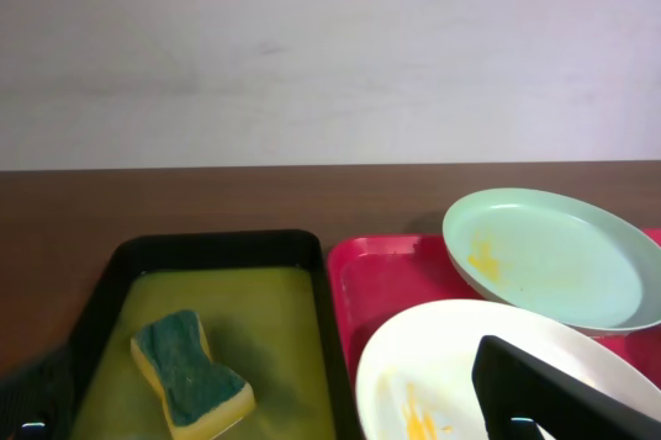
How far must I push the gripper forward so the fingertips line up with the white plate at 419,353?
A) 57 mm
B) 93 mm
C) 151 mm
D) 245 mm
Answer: C
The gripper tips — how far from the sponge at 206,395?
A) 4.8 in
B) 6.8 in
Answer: B
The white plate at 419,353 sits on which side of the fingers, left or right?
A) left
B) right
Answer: B
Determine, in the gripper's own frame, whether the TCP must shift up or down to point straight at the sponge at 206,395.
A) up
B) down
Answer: B
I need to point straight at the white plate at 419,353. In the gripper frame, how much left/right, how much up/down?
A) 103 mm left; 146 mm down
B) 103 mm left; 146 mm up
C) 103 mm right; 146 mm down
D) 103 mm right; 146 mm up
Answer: C
